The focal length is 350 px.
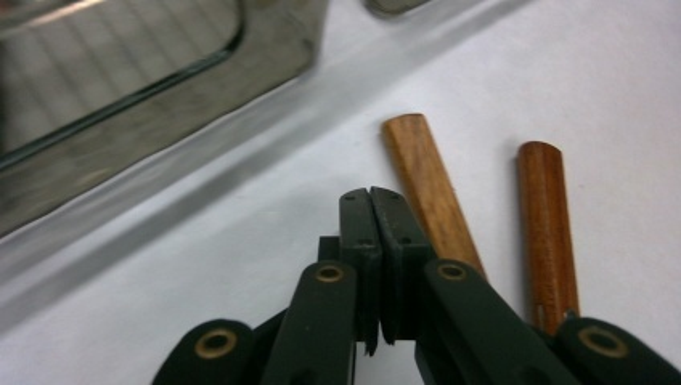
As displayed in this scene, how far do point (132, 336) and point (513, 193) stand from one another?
13.5cm

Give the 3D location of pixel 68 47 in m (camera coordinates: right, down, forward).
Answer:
(-0.092, -0.049, 0.117)

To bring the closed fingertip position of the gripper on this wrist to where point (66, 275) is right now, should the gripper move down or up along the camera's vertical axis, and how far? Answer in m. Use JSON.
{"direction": "down", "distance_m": 0.017}

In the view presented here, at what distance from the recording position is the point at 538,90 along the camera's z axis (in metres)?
0.147

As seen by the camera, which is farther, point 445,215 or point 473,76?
point 473,76

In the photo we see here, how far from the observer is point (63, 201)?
9.8 centimetres

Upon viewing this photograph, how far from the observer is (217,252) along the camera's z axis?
0.354 ft

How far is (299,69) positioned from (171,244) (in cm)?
7.3

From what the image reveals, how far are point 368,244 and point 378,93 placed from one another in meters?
0.083

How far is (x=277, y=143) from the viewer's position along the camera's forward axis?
0.398 ft

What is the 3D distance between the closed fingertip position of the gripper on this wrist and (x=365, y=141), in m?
0.029

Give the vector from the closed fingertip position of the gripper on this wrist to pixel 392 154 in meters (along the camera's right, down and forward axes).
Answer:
(0.008, -0.020, 0.009)

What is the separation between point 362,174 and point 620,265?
0.338 feet

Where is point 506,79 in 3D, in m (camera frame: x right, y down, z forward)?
(0.071, -0.048, 0.146)

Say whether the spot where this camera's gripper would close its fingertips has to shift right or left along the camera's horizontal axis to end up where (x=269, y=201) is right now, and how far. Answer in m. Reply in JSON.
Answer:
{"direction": "left", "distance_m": 0.034}

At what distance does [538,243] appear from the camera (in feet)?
0.379

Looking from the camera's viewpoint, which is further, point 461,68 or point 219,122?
point 461,68

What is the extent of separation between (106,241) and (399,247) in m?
0.090

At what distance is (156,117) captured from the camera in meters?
0.094

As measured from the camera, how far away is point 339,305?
2.05 inches

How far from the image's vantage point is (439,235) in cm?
11.0

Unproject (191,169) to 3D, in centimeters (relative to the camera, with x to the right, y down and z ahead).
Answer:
(-4.8, -0.7, 11.4)

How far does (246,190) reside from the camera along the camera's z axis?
0.377 feet

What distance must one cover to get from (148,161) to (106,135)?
2.5 cm

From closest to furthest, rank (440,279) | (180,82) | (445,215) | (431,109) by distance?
(440,279) < (180,82) < (445,215) < (431,109)

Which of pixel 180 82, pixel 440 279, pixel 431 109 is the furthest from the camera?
pixel 431 109
